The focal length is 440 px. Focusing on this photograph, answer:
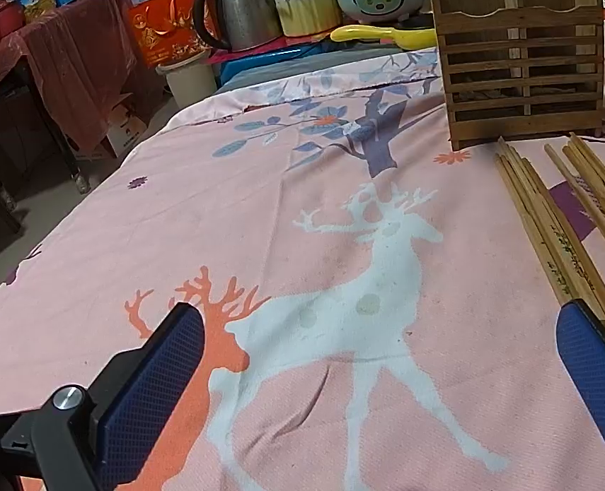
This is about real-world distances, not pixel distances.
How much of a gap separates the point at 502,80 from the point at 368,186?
0.469ft

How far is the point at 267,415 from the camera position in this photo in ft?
0.628

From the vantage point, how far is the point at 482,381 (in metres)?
0.176

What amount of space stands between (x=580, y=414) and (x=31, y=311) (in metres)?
0.375

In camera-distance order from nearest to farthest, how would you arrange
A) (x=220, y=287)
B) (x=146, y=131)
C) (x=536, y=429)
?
1. (x=536, y=429)
2. (x=220, y=287)
3. (x=146, y=131)

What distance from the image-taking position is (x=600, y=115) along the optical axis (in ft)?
0.984

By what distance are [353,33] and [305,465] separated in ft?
2.570

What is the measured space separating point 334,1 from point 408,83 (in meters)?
0.566

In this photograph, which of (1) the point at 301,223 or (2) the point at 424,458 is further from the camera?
(1) the point at 301,223

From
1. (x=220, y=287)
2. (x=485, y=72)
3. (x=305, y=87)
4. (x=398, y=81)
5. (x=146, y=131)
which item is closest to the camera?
(x=220, y=287)

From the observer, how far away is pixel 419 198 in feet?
0.982

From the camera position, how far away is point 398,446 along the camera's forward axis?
0.538ft

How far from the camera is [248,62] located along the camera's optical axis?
98.1 centimetres

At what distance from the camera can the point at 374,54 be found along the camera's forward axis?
74.3 cm

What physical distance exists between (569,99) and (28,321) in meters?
0.482

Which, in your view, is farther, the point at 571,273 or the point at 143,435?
the point at 571,273

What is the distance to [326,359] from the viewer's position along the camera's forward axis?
211 mm

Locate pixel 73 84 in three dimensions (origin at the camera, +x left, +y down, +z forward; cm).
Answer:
(97.5, -60.8, 153.0)

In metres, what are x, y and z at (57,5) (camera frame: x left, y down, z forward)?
(1.123, -0.960, 1.461)

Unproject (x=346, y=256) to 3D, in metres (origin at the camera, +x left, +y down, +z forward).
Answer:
(-0.027, 0.007, 0.272)

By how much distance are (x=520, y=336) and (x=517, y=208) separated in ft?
0.355

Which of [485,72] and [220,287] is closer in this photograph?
[220,287]

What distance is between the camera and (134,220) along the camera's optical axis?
39.2 centimetres
